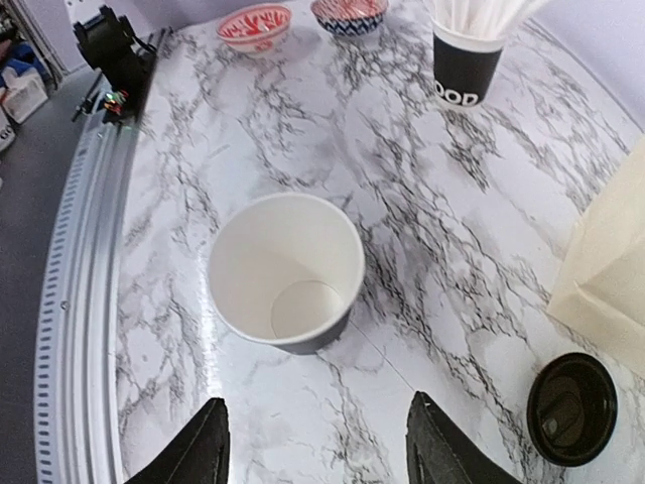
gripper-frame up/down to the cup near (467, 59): up by 12.1 cm
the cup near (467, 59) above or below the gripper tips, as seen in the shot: above
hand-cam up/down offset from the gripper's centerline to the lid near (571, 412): down by 12.3 cm
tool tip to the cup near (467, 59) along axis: 28.7 cm
